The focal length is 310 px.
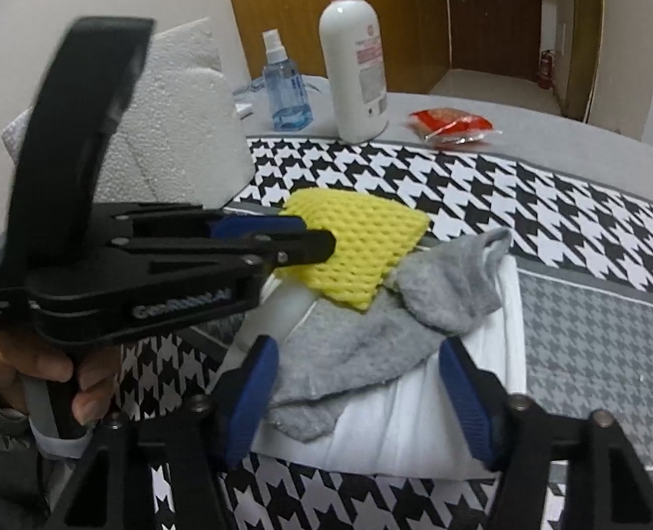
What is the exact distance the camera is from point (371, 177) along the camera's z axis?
0.811 ft

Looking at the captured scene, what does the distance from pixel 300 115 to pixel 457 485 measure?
376 millimetres

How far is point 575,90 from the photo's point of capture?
1565 mm

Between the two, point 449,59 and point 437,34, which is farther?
point 449,59

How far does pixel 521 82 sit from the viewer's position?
2.45 meters

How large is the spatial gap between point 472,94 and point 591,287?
9.380 ft

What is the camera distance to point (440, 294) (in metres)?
0.13

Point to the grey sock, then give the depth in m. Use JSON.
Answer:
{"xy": [358, 336], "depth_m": 0.139}

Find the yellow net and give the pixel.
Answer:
(358, 241)

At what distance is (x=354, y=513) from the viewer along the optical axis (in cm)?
9.7

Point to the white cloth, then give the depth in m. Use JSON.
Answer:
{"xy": [432, 422], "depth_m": 0.113}

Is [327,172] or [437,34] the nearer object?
[327,172]

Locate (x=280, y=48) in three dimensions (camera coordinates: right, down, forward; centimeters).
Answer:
(-5.8, -24.2, 28.6)

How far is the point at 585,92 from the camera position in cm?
149.9

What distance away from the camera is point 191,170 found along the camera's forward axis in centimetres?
22.2

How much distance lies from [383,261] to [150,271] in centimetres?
10.7

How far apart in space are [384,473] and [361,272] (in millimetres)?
95

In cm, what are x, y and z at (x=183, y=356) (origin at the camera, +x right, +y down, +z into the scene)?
(-8.7, 5.4, 16.8)

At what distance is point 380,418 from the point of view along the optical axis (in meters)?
0.12
